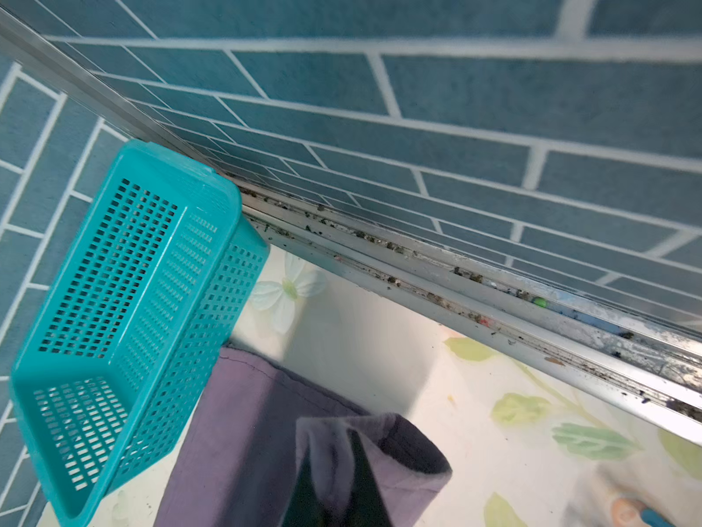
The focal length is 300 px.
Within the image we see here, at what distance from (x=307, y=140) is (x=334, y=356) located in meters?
0.20

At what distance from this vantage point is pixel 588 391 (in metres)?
0.24

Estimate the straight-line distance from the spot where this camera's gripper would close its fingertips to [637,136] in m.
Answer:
0.14

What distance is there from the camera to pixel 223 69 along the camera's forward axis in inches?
7.23

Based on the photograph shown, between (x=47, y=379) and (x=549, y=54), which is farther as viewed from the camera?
(x=47, y=379)

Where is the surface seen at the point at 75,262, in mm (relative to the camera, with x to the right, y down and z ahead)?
(-377, -1, 378)

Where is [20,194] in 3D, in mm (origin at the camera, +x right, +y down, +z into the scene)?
(-395, -77, 330)

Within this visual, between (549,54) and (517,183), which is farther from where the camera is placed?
(517,183)

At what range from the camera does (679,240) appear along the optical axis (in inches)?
5.78

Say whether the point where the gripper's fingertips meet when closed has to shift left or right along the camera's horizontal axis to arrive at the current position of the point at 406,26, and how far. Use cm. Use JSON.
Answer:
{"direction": "right", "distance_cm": 2.5}

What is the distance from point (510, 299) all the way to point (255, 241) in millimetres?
280

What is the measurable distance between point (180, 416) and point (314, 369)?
0.596ft

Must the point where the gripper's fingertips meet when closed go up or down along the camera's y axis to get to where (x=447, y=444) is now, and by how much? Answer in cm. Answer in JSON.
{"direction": "down", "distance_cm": 9.2}

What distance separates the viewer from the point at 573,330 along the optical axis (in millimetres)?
287

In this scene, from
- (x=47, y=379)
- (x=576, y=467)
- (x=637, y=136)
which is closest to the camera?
(x=637, y=136)

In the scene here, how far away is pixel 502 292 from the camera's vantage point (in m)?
0.32

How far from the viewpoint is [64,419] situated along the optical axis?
1.122 ft

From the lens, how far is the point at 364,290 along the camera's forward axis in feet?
1.05

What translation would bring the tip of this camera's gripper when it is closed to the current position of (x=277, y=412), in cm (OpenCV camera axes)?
(-7.5, 10.2, 22.8)

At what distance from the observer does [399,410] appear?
0.913 ft

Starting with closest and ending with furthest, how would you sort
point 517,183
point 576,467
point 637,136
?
point 637,136, point 517,183, point 576,467

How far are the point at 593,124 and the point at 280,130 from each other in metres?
0.19

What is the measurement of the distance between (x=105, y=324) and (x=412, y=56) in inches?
20.84

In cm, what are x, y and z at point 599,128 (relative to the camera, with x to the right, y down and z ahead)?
(8.3, -4.3, 10.8)

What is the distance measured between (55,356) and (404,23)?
559 millimetres

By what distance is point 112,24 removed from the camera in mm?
195

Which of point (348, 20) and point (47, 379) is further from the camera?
point (47, 379)
